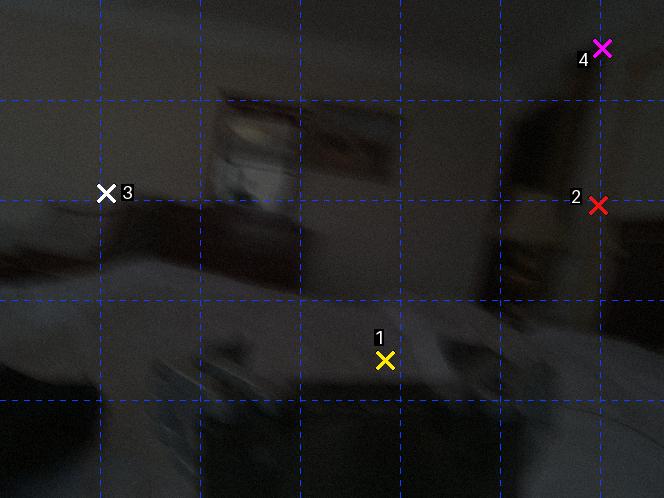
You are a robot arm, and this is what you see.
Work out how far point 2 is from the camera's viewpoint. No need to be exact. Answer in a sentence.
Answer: The depth of point 2 is 2.1 m.
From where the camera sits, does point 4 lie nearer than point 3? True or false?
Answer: True.
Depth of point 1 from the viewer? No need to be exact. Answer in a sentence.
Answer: In camera coordinates, point 1 has a depth of 1.0 m.
